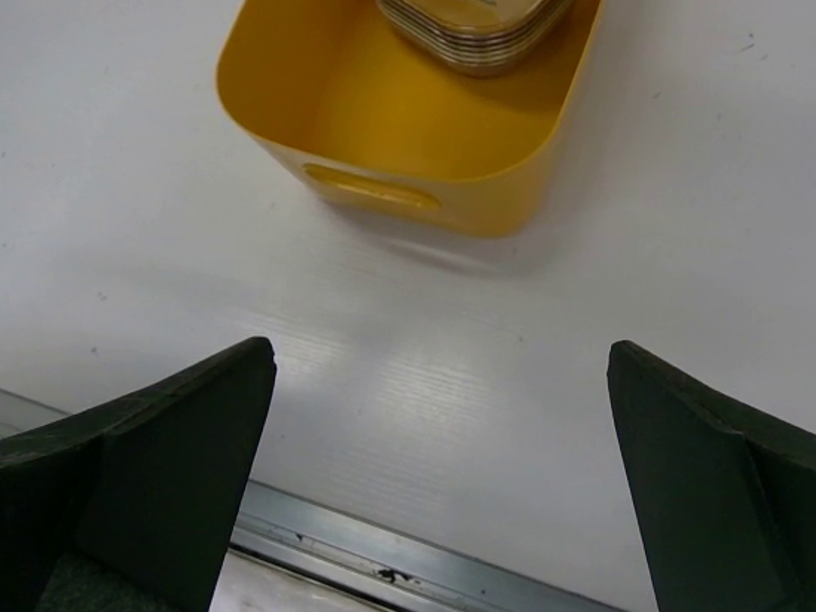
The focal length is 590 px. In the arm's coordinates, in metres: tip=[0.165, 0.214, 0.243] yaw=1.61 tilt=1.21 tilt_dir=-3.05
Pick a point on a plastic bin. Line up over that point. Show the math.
Plastic bin: pixel (399, 135)
Spot straight below the gripper: (508, 431)
Gap right in the image ≈ -0.077 m
Gap up in the image ≈ 0.217 m
Image right, in the arm's axes = (cos(yaw), sin(yaw)) = (cos(1.61), sin(1.61)) = (-0.039, 0.999)
Image up, in the arm's axes = (-sin(yaw), cos(yaw)) = (-0.999, -0.039)
Move = gap right * image right + gap up * image up = -0.077 * (-0.039, 0.999) + 0.217 * (-0.999, -0.039) = (-0.214, -0.085) m
Goal = tip + move = (0.165, 0.214) + (-0.214, -0.085) = (-0.049, 0.129) m
Length of the move = sqrt((-0.214)^2 + (-0.085)^2) = 0.230 m
Lined up to begin with (within 0.02 m)? 0.230 >= 0.02, so no
